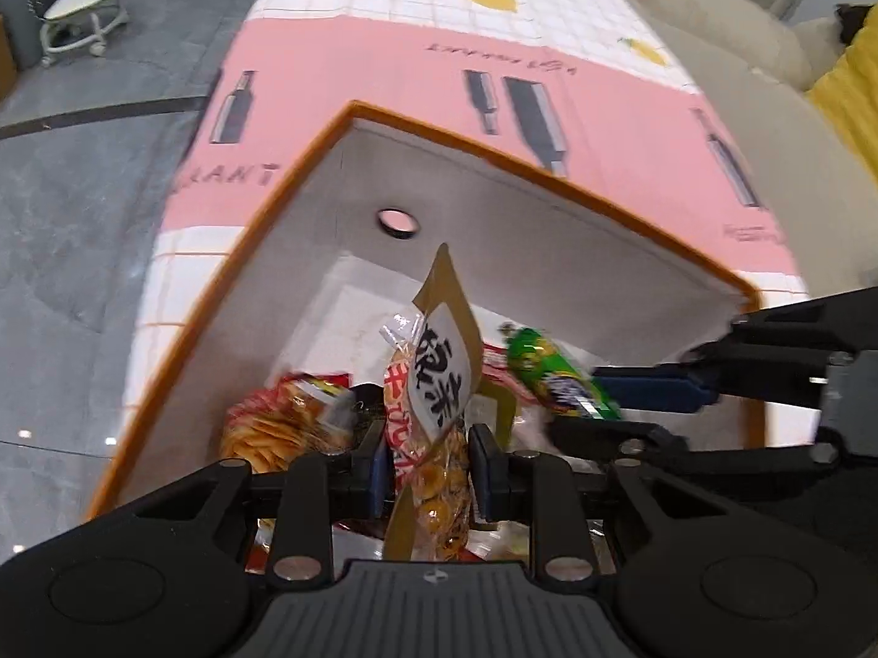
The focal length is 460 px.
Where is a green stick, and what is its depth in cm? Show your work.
Position in the image: (550, 372)
Endpoints: (537, 400), (571, 363)
Span in the image = √((571 - 537)² + (400 - 363)²) = 50 px
Real span ≈ 2.0 cm
Distance from the camera = focal length · real span / span in the image = 460 · 2.0 / 50 = 18.4 cm
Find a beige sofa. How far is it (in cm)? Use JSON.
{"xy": [742, 47], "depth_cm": 71.2}
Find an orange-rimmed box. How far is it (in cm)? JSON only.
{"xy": [364, 111], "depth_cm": 18.1}
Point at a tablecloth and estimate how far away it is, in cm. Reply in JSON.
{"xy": [432, 66], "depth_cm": 39.0}
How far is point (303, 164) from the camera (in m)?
0.160
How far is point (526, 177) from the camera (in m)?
0.189
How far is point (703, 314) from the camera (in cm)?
21.1
